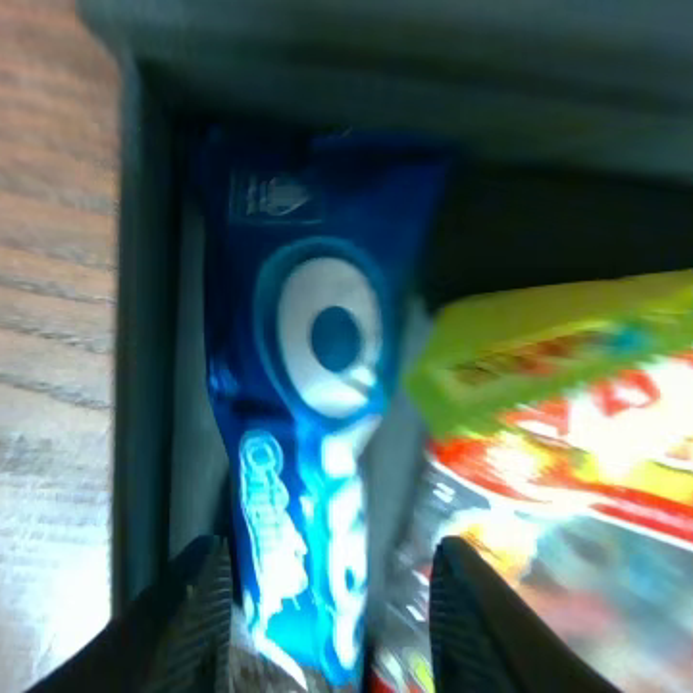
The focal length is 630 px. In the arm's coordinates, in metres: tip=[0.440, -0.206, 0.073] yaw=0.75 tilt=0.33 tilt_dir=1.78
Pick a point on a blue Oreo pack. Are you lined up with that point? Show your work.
Blue Oreo pack: at (318, 201)
Spot straight below the gripper: (275, 428)
Error right in the image ≈ 0.007 m
Error up in the image ≈ 0.058 m
Image right, in the arm's axes = (cos(yaw), sin(yaw)) = (cos(0.75), sin(0.75)) = (0.732, 0.682)
Image up, in the arm's axes = (-sin(yaw), cos(yaw)) = (-0.682, 0.732)
Move = error right × image right + error up × image up = 0.007 × (0.732, 0.682) + 0.058 × (-0.682, 0.732) = (-0.034, 0.047) m
Goal = tip + move = (0.440, -0.206) + (-0.034, 0.047) = (0.406, -0.159) m
Distance to move = √((-0.034)² + 0.047²) = 0.058 m
Lined up (within 0.02 m)? 0.058 ≥ 0.02, so no
